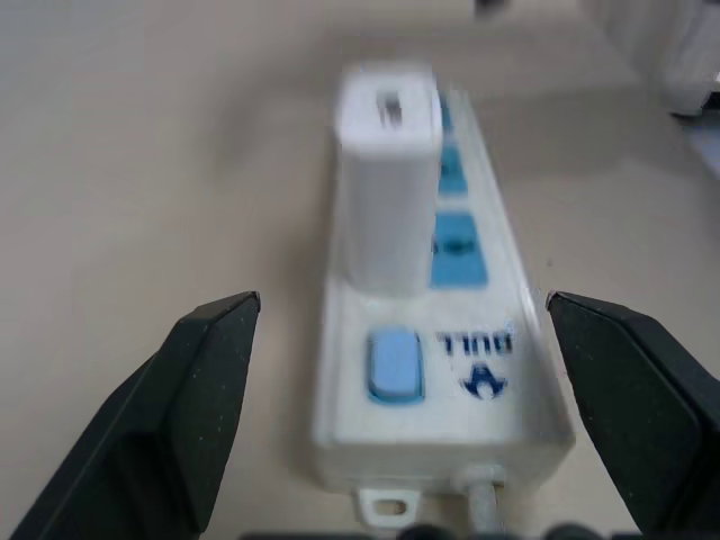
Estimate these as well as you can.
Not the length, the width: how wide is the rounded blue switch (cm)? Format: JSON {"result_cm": 1.4}
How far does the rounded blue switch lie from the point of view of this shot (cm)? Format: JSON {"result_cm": 11.0}
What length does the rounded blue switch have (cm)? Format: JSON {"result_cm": 1.9}
